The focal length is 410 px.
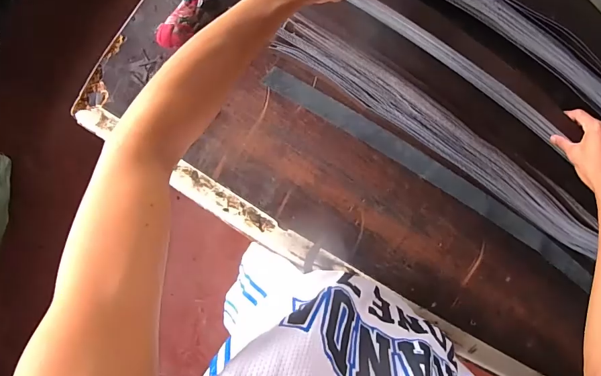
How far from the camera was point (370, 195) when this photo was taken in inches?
22.40

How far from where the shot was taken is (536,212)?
561 millimetres

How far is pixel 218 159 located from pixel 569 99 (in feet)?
1.896

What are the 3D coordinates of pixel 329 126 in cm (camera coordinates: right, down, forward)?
(3.9, -8.3, 55.6)

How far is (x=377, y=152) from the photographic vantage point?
0.565 meters

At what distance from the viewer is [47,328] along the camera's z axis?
6.75 inches

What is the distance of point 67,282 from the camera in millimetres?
200

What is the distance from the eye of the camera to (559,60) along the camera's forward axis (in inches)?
20.98

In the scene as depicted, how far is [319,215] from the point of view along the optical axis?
0.566m

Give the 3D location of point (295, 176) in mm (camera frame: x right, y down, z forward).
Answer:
(-6, -15, 561)

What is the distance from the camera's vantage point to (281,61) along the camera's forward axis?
544 mm

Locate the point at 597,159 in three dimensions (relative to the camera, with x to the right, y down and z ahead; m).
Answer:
(0.393, -0.036, 0.443)

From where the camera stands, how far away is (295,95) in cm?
54.9
